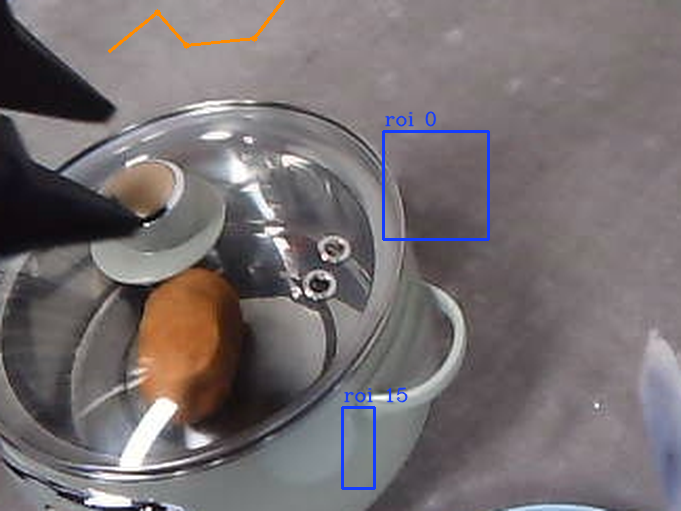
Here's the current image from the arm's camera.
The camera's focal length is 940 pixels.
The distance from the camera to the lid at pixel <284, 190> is 564 millimeters.
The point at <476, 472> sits 542 millimeters from the camera.
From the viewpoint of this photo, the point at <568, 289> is 603 millimeters away.
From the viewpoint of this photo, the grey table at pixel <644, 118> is 675 millimeters away.
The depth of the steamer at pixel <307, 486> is 463 millimeters.
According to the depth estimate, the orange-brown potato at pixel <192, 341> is 504 millimeters from the camera.
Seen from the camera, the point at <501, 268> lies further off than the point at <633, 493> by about 102 millimeters.
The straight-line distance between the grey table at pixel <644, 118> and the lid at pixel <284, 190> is 279 millimeters.
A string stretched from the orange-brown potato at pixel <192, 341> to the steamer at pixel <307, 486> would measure 99 millimeters.
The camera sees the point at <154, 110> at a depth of 782 millimeters.
